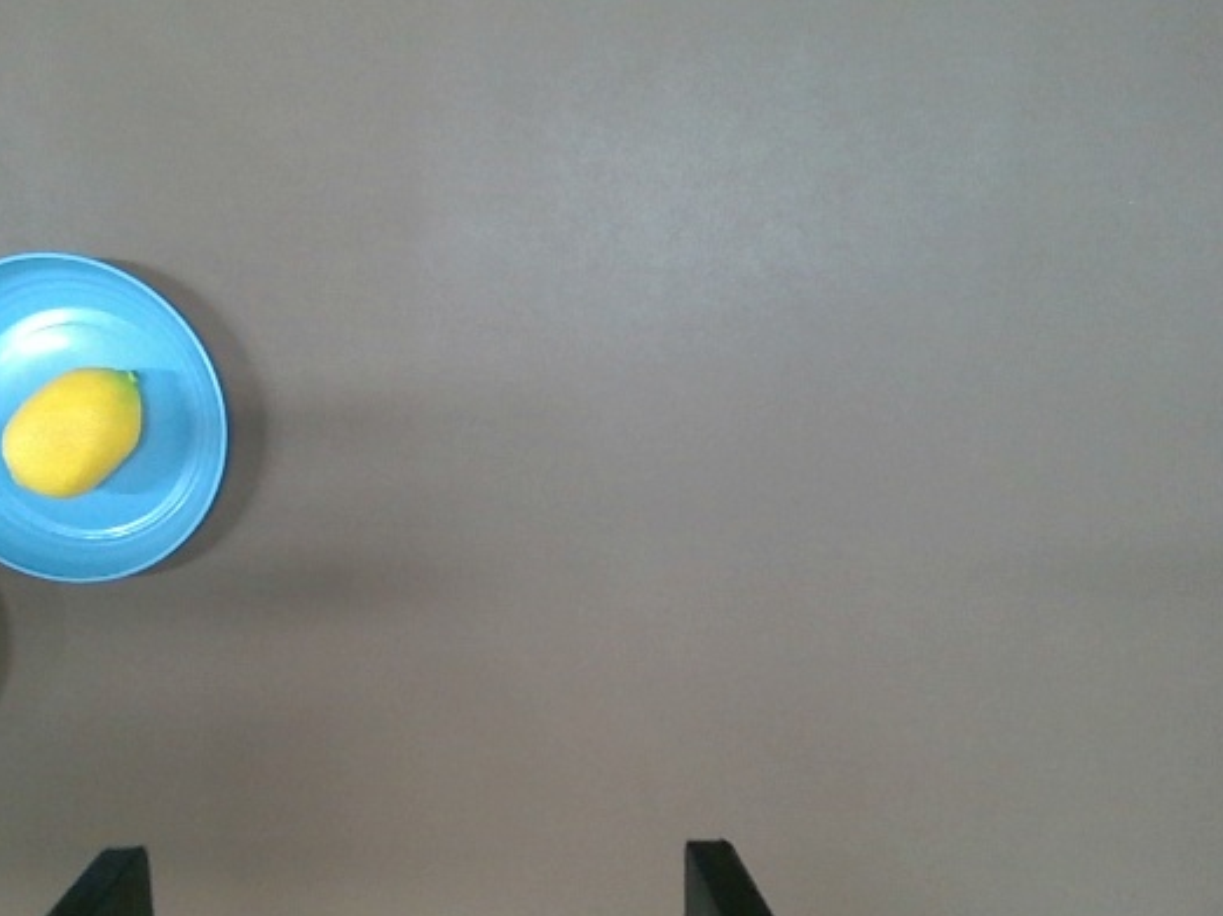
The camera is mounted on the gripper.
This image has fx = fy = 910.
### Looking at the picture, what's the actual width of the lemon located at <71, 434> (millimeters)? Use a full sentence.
Width-wise, the lemon located at <71, 434> comes in at 62 mm.

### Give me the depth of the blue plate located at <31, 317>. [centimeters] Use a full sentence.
In this image, the depth of the blue plate located at <31, 317> is roughly 54.8 cm.

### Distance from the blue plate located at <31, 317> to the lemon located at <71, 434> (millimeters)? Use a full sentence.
The actual distance between the lemon located at <71, 434> and the blue plate located at <31, 317> is close to 95 mm.

